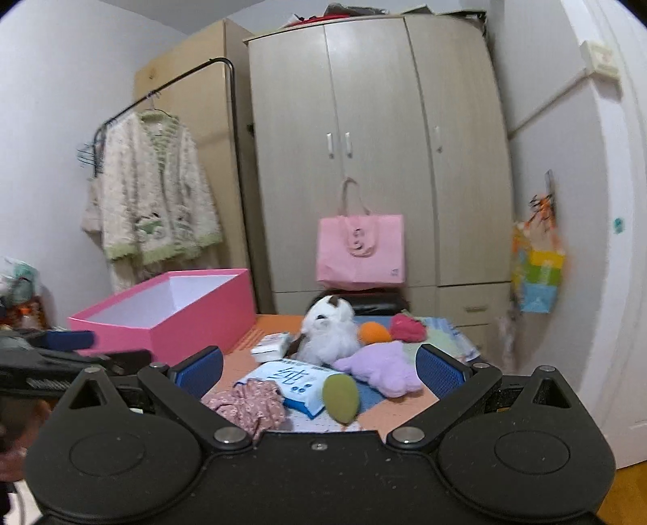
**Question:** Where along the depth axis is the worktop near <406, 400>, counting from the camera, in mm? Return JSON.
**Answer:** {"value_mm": 311}

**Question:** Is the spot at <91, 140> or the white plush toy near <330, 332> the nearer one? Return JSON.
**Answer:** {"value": "white plush toy near <330, 332>"}

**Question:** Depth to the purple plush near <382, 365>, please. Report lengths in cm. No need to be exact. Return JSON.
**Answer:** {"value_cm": 34}

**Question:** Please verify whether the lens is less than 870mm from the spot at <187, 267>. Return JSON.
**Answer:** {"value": false}

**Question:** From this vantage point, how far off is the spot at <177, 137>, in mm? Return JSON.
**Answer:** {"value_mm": 1120}

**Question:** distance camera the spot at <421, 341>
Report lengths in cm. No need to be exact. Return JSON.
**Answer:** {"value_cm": 44}

